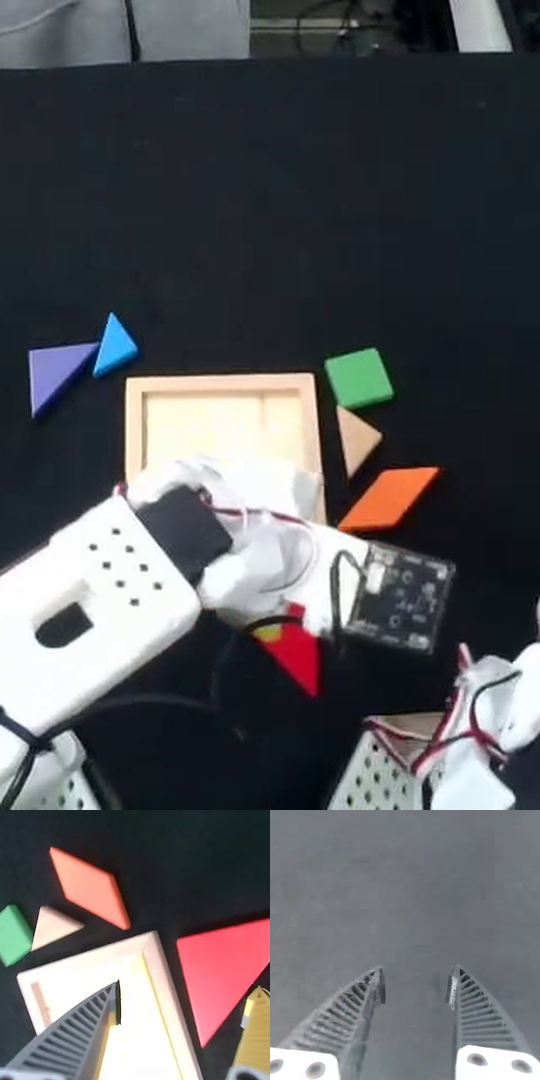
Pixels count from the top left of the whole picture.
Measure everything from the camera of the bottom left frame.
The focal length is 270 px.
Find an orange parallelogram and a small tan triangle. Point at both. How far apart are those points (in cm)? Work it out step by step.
Orange parallelogram: at (88, 887), depth ≈ 18.0 cm
Small tan triangle: at (53, 926), depth ≈ 19.8 cm
Offset across the image ≈ 3.8 cm
Depth offset = 19.8 - 18.0 = 1.8 cm
Straight-line distance = √(offset across the image² + depth offset²) = √(3.8² + 1.8²) = 4.2 cm
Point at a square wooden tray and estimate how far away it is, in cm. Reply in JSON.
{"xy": [85, 962], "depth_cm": 19.4}
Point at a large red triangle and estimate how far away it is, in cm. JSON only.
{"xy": [228, 958], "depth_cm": 15.8}
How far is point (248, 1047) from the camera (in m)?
0.09
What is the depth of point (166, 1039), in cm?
18.5
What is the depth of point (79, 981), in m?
0.21
